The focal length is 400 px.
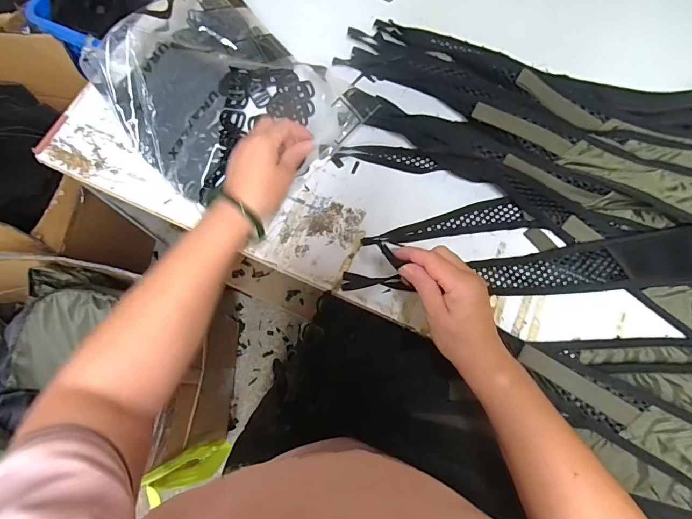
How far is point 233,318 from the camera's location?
1.18 m

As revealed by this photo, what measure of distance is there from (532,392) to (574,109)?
369mm

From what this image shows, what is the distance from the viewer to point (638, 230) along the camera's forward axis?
19.93 inches

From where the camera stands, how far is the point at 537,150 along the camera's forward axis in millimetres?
500

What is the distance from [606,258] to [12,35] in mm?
1130

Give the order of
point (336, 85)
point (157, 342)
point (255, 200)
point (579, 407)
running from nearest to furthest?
point (157, 342), point (255, 200), point (579, 407), point (336, 85)

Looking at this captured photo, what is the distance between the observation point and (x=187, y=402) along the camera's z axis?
0.79 meters

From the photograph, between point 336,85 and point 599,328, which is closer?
point 599,328

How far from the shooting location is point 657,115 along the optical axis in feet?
1.78

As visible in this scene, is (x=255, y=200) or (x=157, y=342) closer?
(x=157, y=342)

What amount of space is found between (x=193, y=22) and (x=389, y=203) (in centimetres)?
38.2

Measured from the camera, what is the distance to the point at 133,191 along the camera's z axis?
519 millimetres

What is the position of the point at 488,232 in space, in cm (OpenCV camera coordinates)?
(17.7, -3.5, 51.0)

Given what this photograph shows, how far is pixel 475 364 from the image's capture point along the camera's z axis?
1.176 ft

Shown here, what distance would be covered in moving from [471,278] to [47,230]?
0.86m

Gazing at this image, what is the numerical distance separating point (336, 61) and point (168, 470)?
2.421ft

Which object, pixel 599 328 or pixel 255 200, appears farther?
pixel 599 328

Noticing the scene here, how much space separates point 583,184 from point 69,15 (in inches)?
40.33

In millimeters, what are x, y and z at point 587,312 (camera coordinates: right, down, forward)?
(282, 61, 484)

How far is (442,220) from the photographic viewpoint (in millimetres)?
516

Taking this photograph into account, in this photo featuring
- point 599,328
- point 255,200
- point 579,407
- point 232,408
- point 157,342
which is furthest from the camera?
point 232,408

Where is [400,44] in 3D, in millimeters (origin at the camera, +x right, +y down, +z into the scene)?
(79, -316, 584)

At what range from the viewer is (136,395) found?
308mm
